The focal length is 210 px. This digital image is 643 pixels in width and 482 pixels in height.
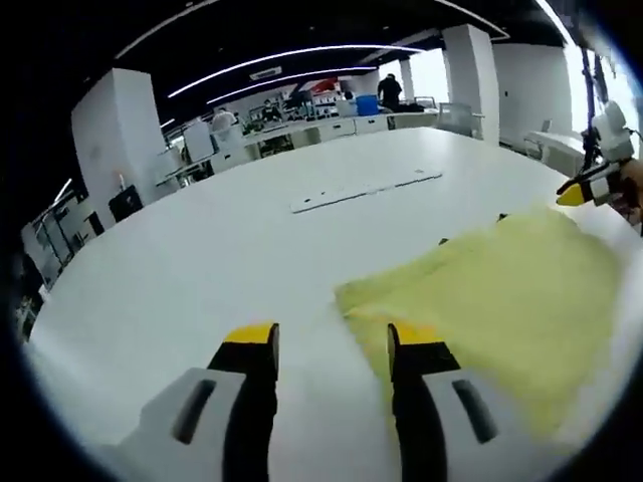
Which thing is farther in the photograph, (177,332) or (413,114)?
(413,114)

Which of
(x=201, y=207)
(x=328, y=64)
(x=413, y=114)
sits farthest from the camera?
(x=328, y=64)

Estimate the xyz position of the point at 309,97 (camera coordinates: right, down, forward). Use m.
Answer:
(-0.545, -3.632, 4.648)

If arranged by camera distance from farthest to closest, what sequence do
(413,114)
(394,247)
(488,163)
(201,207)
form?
1. (413,114)
2. (201,207)
3. (488,163)
4. (394,247)

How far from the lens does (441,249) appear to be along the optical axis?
0.653 ft

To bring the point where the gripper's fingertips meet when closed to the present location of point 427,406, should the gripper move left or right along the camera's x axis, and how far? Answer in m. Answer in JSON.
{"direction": "right", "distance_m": 0.035}

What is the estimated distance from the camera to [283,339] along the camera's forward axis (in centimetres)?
16.1

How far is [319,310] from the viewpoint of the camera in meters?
0.181

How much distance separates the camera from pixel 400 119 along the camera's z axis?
7.648ft

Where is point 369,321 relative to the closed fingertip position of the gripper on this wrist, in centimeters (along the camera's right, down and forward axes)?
(3.3, 1.5, 3.1)

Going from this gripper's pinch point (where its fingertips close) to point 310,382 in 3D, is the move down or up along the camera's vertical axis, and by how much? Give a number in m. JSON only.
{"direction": "down", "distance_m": 0.053}

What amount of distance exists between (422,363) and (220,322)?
19.5cm

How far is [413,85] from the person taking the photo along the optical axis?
13.810 ft

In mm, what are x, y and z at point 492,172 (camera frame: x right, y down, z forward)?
(355, -143, 349)

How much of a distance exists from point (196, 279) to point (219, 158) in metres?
2.024

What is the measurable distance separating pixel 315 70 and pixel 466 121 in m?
4.738

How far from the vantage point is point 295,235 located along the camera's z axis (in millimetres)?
284

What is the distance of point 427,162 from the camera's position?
43.6 centimetres

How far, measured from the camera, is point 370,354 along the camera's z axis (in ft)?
0.439

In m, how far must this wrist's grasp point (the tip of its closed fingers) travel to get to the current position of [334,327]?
0.045

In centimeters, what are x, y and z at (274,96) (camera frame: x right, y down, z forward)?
(-156.1, -391.4, 482.2)

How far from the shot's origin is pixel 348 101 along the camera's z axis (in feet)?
7.329

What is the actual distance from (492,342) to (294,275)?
0.654 ft

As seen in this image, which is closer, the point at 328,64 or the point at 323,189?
the point at 323,189

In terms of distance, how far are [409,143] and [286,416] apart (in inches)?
28.47

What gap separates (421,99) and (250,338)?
4736mm

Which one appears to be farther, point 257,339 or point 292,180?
point 292,180
